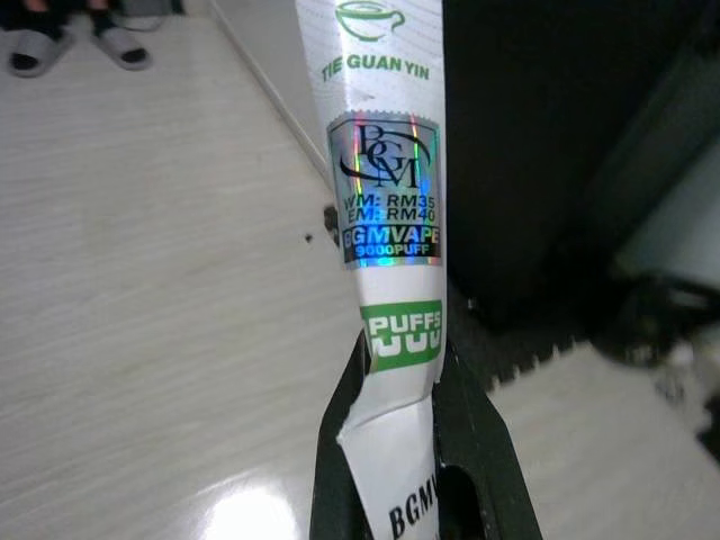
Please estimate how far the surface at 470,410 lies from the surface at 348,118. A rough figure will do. 49 mm
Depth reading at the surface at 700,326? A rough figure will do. 931 mm
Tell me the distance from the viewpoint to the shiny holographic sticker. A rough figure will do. 67 mm
